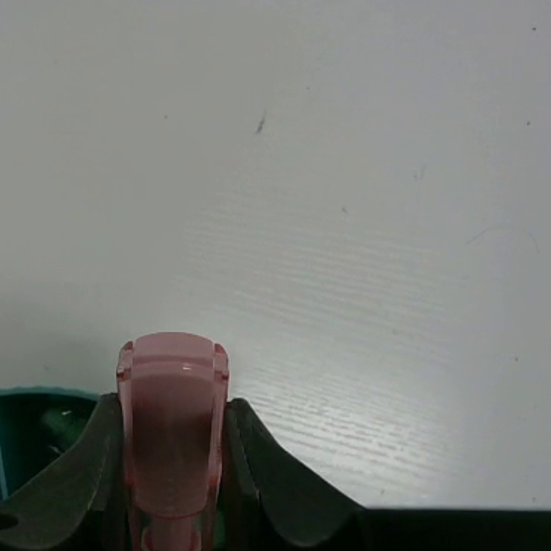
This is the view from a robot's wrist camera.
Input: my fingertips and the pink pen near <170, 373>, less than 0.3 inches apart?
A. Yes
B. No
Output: B
